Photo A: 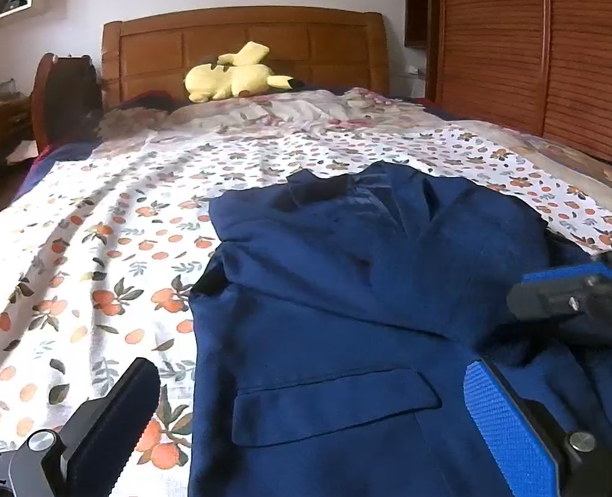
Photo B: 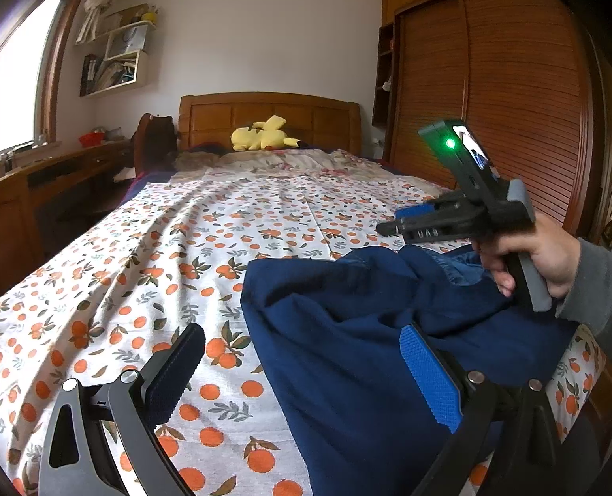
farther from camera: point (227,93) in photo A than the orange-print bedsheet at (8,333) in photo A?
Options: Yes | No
Yes
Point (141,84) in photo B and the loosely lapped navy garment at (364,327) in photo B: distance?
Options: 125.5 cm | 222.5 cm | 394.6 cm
222.5 cm
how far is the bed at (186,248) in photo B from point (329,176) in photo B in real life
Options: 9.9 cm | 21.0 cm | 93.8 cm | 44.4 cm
93.8 cm
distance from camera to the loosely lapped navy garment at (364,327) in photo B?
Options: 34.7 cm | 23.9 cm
23.9 cm
